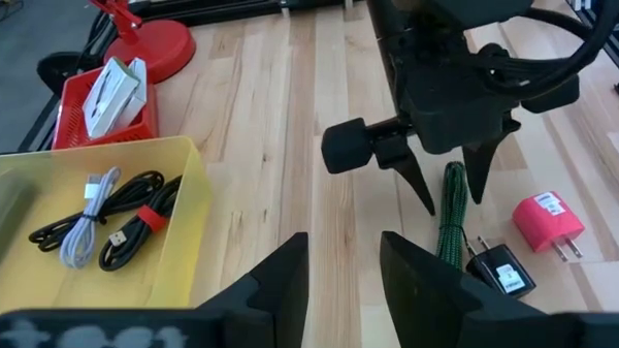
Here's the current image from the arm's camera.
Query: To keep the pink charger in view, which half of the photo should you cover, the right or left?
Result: left
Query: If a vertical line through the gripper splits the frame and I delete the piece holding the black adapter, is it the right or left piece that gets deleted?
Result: right
